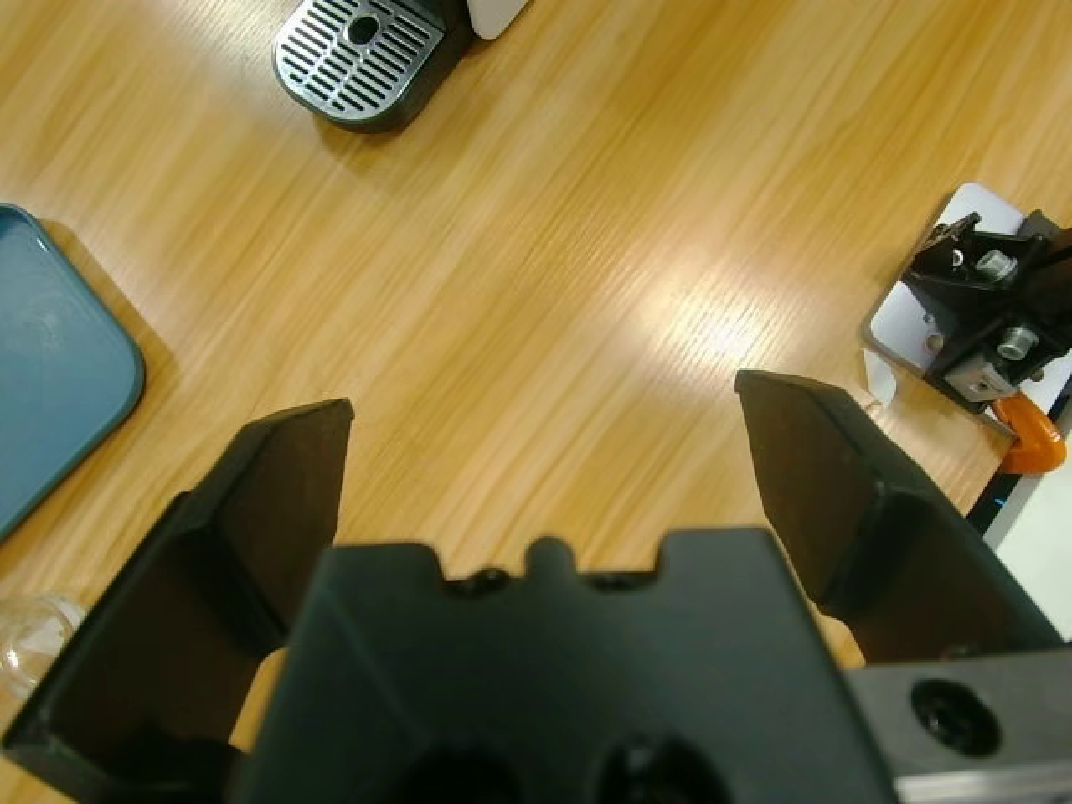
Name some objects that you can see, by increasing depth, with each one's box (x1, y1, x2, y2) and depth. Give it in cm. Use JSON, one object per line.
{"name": "coffee machine", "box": [273, 0, 528, 132], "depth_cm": 27.4}
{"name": "clear glass cup", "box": [0, 593, 84, 700], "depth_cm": 28.9}
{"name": "blue tray", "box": [0, 204, 144, 538], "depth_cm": 29.7}

